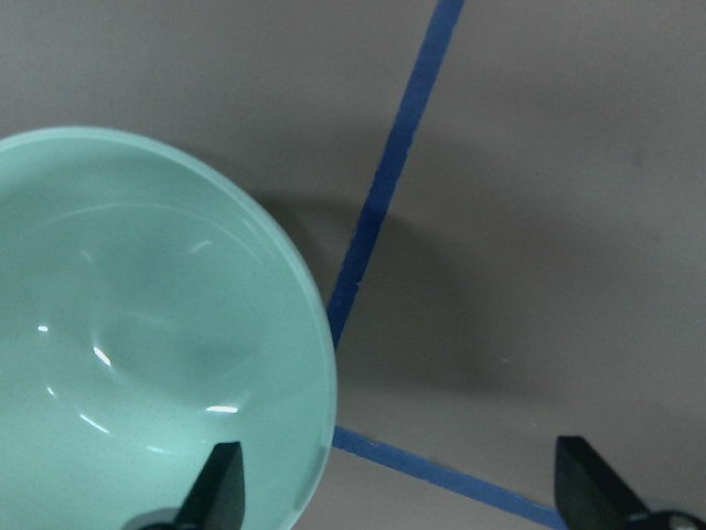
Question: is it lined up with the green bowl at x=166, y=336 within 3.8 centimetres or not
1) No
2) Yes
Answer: 1)

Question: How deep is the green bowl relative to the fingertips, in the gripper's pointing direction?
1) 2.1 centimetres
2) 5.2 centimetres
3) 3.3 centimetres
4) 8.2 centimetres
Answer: 2)

